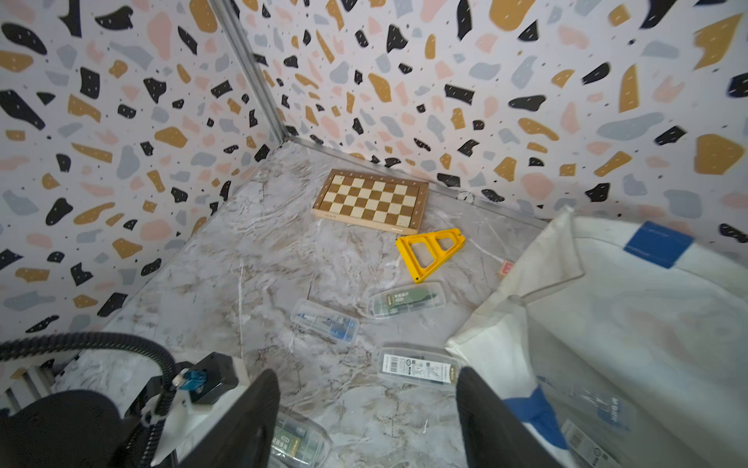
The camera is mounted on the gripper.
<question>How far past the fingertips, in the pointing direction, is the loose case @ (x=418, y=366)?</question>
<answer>21.2 cm</answer>
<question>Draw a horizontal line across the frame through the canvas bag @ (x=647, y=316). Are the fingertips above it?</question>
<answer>no</answer>
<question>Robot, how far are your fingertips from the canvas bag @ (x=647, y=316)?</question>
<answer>38.9 cm</answer>
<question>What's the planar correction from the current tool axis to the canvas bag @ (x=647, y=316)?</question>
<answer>right by 32.4 cm and down by 13.1 cm</answer>
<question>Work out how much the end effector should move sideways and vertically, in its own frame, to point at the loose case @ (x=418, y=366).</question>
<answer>right by 7.5 cm and down by 26.5 cm</answer>
